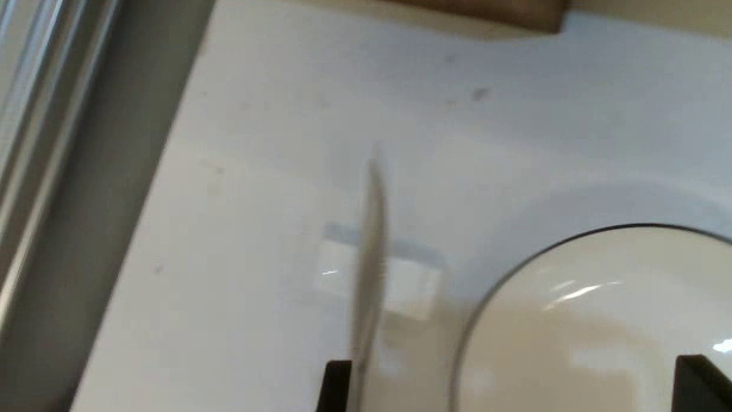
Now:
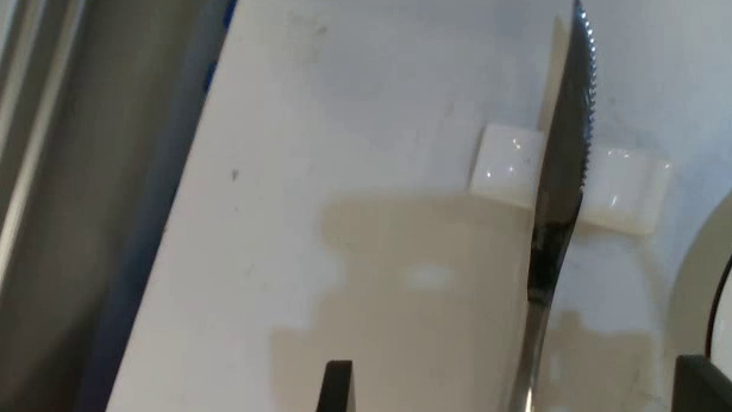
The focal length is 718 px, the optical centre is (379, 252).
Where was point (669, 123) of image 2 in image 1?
[446, 242]
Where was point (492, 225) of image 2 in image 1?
[331, 312]
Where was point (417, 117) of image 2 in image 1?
[283, 233]
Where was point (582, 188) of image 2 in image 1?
[385, 286]
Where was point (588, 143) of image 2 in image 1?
[386, 255]
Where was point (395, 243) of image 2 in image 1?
[265, 324]
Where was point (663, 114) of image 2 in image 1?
[442, 236]
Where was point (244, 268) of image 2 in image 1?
[158, 342]
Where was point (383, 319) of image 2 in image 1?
[254, 381]
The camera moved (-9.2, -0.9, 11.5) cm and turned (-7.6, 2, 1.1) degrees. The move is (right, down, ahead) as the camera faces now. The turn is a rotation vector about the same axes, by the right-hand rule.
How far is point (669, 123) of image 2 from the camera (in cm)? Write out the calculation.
Match in image 1: (446, 242)
Lens distortion: small
With the camera's turn undone = (446, 242) rotated by (7.6, -2, -1.1) degrees = (420, 145)
Shift in x = 420 - 669 = -249 px
Pixels from centre = 420 - 379 = 41 px
Depth = (focal length * move right - pixels from centre * move ahead) / shift = (718 * (-9.2) - 41 * 11.5) / (-249) = (-6605.6 - 471.5) / (-249) = -7077.1 / (-249) = 28.4 cm
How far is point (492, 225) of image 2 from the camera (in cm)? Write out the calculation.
Match in image 1: (331, 312)
Lens distortion: small
With the camera's turn undone = (331, 312) rotated by (7.6, -2, -1.1) degrees = (306, 218)
Shift in x = 306 - 492 = -186 px
Pixels from centre = 306 - 379 = -73 px
Depth = (focal length * move right - pixels from centre * move ahead) / shift = (718 * (-9.2) - (-73) * 11.5) / (-186) = (-6605.6 - (-839.5)) / (-186) = -5766.1 / (-186) = 31.0 cm
